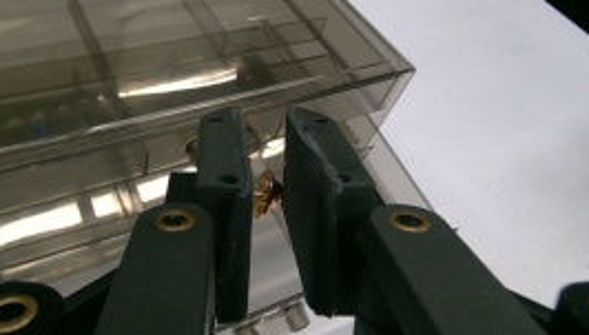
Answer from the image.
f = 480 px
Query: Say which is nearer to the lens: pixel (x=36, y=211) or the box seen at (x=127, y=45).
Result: pixel (x=36, y=211)
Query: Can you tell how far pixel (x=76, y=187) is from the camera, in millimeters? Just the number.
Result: 197
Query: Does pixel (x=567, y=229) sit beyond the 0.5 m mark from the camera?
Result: no
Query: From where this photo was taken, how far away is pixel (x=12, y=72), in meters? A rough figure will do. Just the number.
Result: 0.22
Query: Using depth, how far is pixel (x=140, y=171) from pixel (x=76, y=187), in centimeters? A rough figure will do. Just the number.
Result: 3
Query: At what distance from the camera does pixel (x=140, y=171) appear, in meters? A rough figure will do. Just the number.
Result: 0.21
